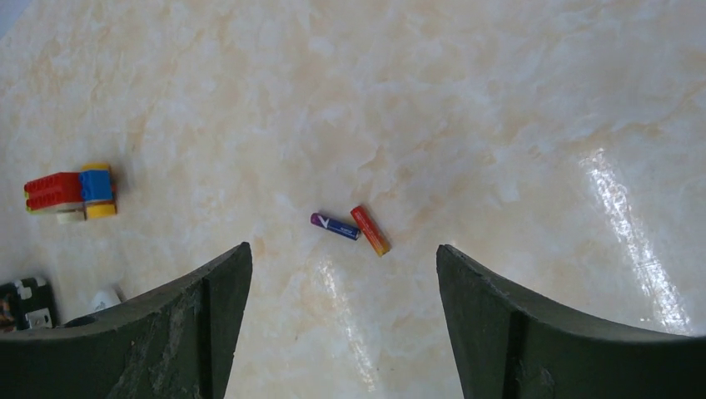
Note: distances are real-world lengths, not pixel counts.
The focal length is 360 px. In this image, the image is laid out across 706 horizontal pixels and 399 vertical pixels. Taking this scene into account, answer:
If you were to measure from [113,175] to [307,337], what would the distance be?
1.005 feet

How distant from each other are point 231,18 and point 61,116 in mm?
301

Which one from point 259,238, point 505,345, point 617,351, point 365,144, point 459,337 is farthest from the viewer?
point 259,238

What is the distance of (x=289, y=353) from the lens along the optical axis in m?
0.332

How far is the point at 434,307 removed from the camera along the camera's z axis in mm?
273

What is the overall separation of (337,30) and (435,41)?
3.25 inches

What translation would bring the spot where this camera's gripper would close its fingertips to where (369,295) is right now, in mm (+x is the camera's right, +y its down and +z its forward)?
(17, 56, 146)

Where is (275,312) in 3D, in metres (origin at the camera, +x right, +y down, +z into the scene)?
(-0.072, 0.104, 0.336)

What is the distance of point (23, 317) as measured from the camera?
0.461 m

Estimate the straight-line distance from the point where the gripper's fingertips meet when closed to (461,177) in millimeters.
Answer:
142

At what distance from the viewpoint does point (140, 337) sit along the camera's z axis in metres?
0.069

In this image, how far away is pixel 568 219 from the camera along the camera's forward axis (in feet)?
0.762

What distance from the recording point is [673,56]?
0.675 ft

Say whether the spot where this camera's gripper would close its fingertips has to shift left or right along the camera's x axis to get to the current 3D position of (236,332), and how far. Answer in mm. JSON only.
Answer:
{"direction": "left", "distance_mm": 38}

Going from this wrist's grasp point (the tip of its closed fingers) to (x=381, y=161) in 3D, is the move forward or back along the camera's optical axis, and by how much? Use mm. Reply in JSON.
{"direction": "forward", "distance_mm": 135}

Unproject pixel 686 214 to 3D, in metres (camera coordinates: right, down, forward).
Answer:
(0.194, 0.007, 0.207)

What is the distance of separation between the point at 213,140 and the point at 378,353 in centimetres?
25.2

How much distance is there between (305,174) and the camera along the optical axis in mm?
313

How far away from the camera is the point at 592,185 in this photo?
0.226 metres

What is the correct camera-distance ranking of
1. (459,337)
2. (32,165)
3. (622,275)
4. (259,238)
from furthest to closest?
(32,165)
(259,238)
(622,275)
(459,337)

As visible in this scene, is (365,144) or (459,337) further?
(365,144)

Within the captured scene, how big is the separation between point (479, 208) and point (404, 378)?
0.149 meters

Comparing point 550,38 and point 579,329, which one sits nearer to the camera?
point 579,329

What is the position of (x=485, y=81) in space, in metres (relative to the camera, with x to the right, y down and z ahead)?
(0.092, -0.084, 0.248)

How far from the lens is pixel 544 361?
0.068 m

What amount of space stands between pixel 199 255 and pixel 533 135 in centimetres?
32.7

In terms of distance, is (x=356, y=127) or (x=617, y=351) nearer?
(x=617, y=351)
